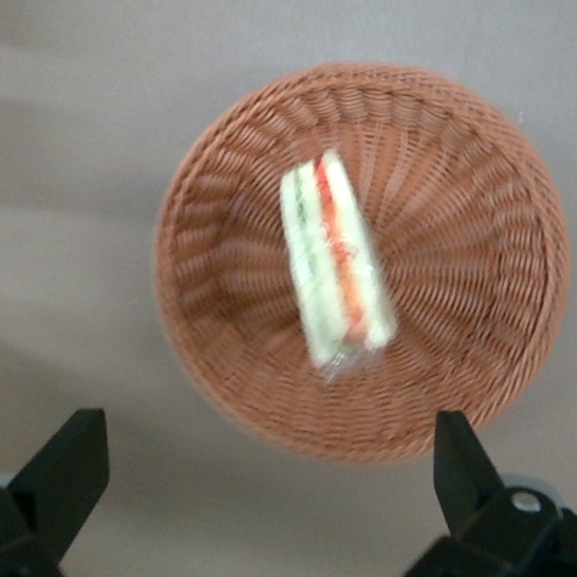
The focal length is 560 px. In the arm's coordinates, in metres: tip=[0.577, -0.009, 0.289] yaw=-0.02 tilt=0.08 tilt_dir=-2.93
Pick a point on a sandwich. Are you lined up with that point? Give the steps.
Sandwich: pixel (333, 261)
Where the gripper would land: (318, 269)
Offset right in the picture: about 0.010 m
Offset up in the picture: about 0.004 m
Picture right, in the arm's axes = (cos(yaw), sin(yaw)) = (cos(-0.02), sin(-0.02)) = (1.000, -0.020)
Picture up, in the arm's axes = (-sin(yaw), cos(yaw)) = (0.020, 1.000)
Move = offset right * picture right + offset up * picture up = 0.010 * (1.000, -0.020) + 0.004 * (0.020, 1.000) = (0.010, 0.004) m
Target = tip + move = (0.577, -0.009) + (0.010, 0.004) = (0.587, -0.005) m
Length of the move = sqrt(0.010^2 + 0.004^2) = 0.011 m
Lined up (within 0.02 m)? 0.011 < 0.02, so yes
